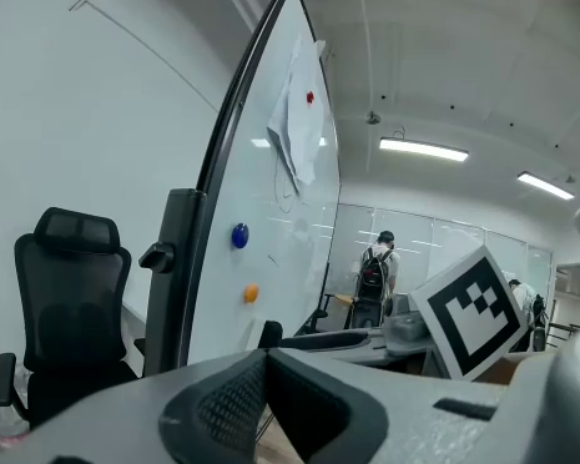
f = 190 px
the surface at column 255, row 362 distance from the surface at column 353, row 185 - 381.2 centimeters.
measured depth of the surface at column 353, row 185 - 356.0 centimeters.
the surface at column 135, row 342 distance from viewpoint - 54.5 centimeters.
distance from camera to the surface at column 255, row 362 - 8.0 centimeters.
real distance the surface at column 207, row 197 to the surface at column 317, row 86 - 51.8 centimeters.
the surface at column 312, row 90 farther than the surface at column 207, row 197 by - 26.5 centimeters.
